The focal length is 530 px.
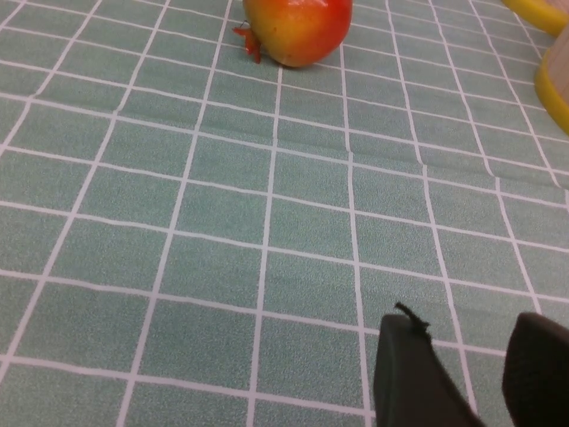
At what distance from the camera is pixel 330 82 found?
0.401 metres

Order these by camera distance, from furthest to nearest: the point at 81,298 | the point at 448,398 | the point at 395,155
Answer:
the point at 395,155
the point at 81,298
the point at 448,398

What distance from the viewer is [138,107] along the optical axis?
1.079 ft

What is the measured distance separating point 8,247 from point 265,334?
0.123 m

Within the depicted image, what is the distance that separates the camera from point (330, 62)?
423mm

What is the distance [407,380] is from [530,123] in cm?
38.4

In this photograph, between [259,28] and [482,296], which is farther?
[259,28]

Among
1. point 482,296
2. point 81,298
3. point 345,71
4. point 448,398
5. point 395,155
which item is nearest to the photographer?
point 448,398

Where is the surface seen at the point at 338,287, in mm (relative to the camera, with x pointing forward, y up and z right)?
(266, -37, 26)

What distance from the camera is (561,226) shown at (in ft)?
1.119

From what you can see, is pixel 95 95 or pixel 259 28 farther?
pixel 259 28

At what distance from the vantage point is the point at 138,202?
10.81 inches

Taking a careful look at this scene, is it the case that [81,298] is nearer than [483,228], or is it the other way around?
[81,298]

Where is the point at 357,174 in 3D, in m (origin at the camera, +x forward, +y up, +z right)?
(0.331, 0.024, 0.044)

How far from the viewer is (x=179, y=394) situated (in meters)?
0.209

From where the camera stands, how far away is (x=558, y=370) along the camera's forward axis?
0.320ft

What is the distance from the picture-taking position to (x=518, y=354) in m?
0.110

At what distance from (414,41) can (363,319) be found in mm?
313

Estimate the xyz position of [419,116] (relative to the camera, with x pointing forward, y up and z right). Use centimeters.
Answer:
(39.6, 7.0, 9.8)

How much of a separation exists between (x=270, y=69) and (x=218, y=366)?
0.802 feet

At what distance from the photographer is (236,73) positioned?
1.253 ft

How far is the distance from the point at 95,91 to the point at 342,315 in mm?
206

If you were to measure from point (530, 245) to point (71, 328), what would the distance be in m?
0.256
